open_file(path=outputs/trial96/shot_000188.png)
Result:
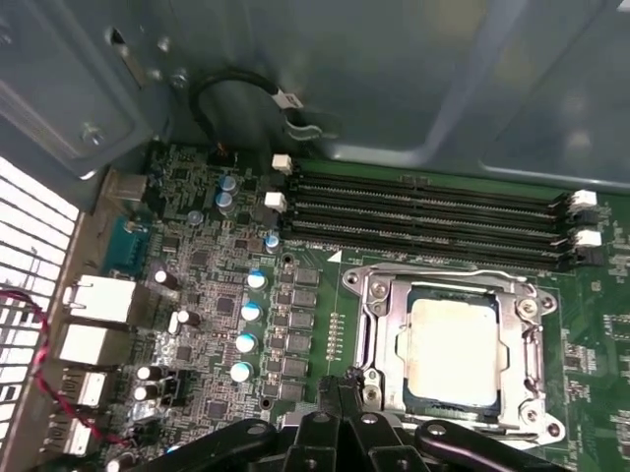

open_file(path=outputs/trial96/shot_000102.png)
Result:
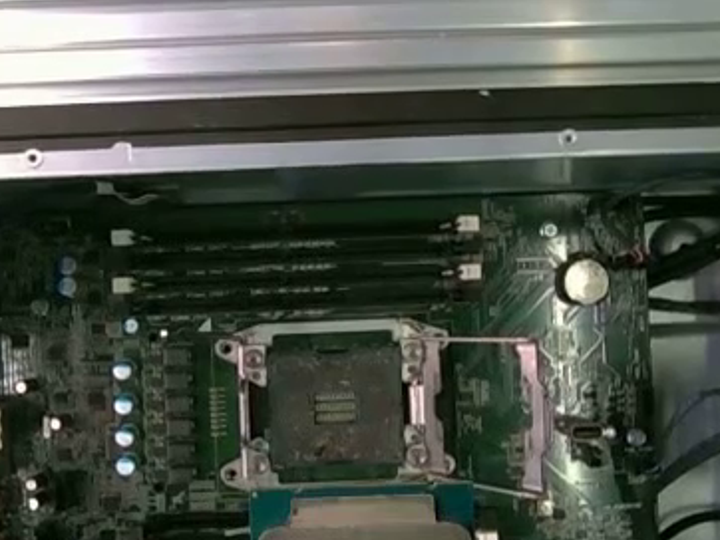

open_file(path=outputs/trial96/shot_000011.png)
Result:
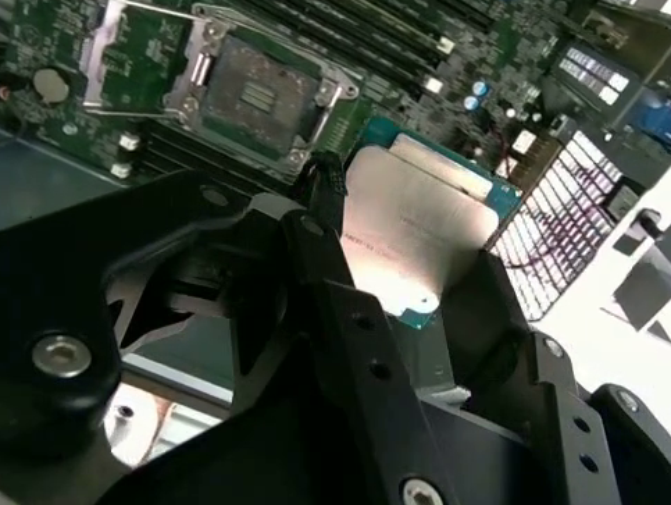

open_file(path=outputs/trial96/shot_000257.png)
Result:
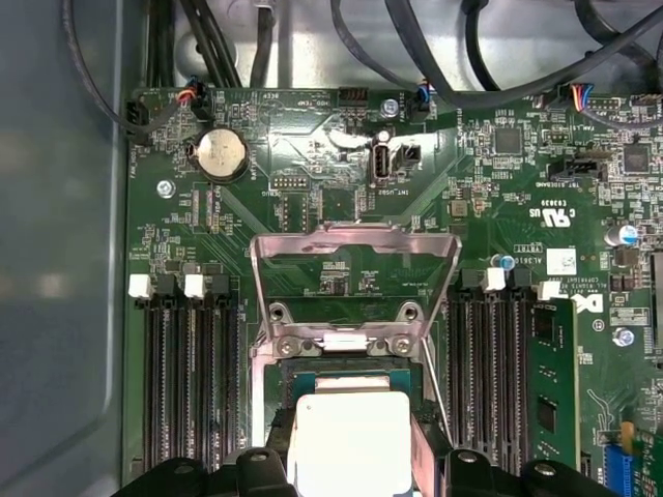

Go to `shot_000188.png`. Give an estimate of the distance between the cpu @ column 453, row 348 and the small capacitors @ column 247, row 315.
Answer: 9.3 centimeters
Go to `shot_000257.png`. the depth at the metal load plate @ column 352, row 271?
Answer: 17.3 centimeters
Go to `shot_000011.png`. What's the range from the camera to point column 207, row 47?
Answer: 32.0 centimeters
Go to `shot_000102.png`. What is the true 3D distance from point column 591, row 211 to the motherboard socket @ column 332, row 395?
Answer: 14.3 centimeters
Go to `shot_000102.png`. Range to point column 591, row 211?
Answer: 36.1 centimeters
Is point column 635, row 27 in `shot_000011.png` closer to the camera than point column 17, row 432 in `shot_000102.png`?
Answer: Yes
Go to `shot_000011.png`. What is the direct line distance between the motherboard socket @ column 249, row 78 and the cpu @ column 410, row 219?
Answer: 21.3 centimeters
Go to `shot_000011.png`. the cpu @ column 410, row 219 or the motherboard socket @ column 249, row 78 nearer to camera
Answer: The cpu
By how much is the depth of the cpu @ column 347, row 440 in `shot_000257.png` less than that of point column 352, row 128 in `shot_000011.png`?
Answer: 19.3 centimeters
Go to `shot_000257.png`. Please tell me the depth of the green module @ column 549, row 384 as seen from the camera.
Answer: 15.5 centimeters
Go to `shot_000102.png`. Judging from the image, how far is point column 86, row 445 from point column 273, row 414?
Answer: 8.4 centimeters
